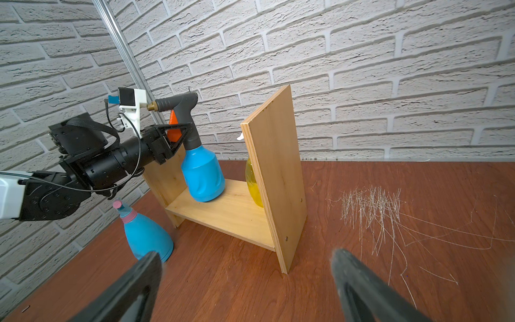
From the wrist camera view, how far is the blue pressure sprayer near 204,179 from the fingertips in millimetres?
The distance separating the blue pressure sprayer near 204,179 from the fingertips is 384mm.
I'm aiming for the light-blue bottle near 147,236: left or right from here?
The light-blue bottle near 147,236 is positioned to the gripper's left.
After a 300mm push forward along its pointing axis, is the end effector still shy of the light-blue bottle near 147,236? Reply YES or NO.
NO.
